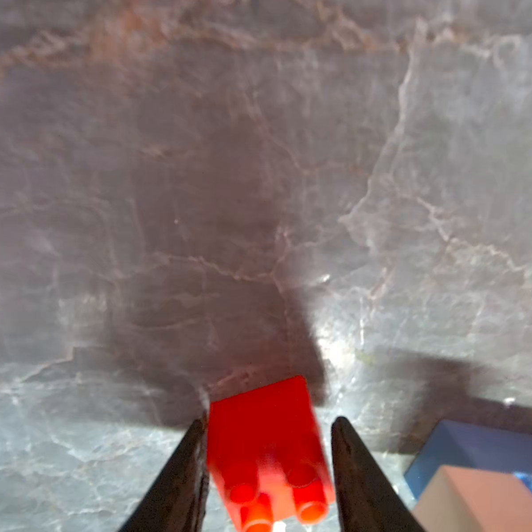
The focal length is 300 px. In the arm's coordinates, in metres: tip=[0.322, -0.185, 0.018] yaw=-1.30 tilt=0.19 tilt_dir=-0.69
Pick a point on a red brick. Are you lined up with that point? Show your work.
Red brick: pixel (266, 442)
Where the gripper would land: (270, 434)
Gap right in the picture ≈ -0.002 m
Gap up in the picture ≈ 0.007 m, after correcting for the viewing angle (in raw pixels, the point is below the landing spot)
Picture right, in the arm's axes = (cos(yaw), sin(yaw)) = (cos(-1.30), sin(-1.30)) = (0.267, -0.964)
Picture up, in the arm's axes = (-sin(yaw), cos(yaw)) = (0.964, 0.267)
Move = gap right × picture right + gap up × picture up = -0.002 × (0.267, -0.964) + 0.007 × (0.964, 0.267) = (0.006, 0.004) m
Target = tip + move = (0.322, -0.185) + (0.006, 0.004) = (0.328, -0.181) m
Distance to move = √(0.006² + 0.004²) = 0.007 m
Lined up (within 0.02 m)? 0.007 < 0.02, so yes
